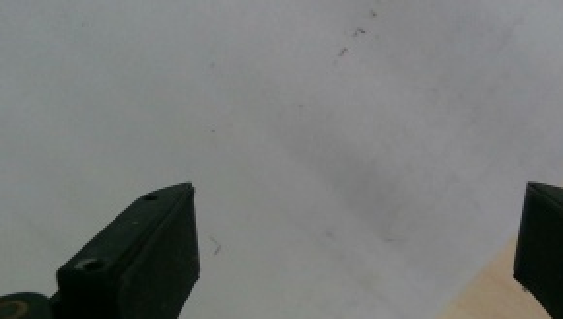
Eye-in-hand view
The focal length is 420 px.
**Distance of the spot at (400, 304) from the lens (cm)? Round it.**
About 19 cm from the camera.

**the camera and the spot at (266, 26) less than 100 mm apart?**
no

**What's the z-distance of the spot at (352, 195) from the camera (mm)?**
The spot at (352, 195) sits about 190 mm away.

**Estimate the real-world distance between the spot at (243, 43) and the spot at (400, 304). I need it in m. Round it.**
Best guess: 0.14 m.

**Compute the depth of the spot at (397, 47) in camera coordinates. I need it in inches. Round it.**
That's 7 in.

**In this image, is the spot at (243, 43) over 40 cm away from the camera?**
no

